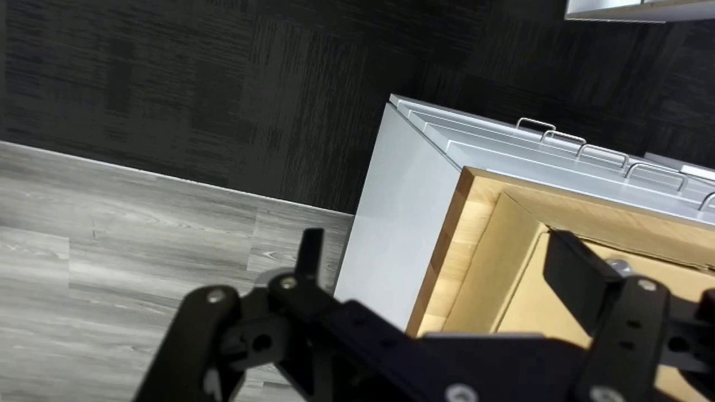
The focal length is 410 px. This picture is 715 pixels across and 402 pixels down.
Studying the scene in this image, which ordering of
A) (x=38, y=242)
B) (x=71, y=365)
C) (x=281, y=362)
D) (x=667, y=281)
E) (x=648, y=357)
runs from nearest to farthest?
(x=648, y=357) → (x=281, y=362) → (x=667, y=281) → (x=38, y=242) → (x=71, y=365)

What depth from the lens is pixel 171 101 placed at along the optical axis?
1169 millimetres

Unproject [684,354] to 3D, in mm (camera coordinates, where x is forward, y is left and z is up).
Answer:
(114, -90, -42)

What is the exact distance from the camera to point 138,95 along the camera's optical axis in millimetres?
1158

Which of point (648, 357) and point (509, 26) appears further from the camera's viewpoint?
point (509, 26)

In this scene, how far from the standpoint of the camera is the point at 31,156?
1.196 metres

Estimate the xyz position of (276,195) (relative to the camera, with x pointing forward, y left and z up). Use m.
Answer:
(1.290, 0.262, 0.022)

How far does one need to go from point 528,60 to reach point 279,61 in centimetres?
72.6

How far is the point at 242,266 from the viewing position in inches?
53.90

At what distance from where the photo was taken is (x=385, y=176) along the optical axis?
924 millimetres

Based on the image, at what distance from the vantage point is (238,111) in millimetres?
1192

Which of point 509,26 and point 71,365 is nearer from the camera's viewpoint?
point 509,26

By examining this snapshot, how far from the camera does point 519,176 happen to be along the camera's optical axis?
433 mm

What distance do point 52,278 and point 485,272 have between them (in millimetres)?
1486

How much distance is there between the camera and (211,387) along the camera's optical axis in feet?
0.269

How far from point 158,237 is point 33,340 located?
608 millimetres

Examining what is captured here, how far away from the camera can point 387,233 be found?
30.65 inches

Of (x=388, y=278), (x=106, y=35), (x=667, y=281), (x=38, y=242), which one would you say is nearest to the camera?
(x=667, y=281)

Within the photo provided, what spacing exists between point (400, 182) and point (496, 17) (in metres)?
0.700

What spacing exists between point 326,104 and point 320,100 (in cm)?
2.0

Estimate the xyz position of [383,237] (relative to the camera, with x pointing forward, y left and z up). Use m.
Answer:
(0.804, -0.046, -0.069)

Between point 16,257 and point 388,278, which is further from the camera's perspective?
point 16,257

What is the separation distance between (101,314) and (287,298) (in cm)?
158.5
